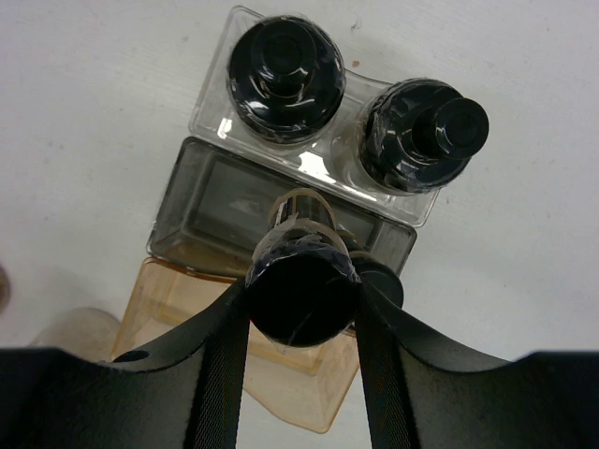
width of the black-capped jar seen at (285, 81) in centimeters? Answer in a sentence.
Edge to edge, the black-capped jar seen at (285, 81) spans 5.5 cm.
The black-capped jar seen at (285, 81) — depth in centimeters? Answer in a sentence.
In this image, the depth of the black-capped jar seen at (285, 81) is roughly 14.6 cm.
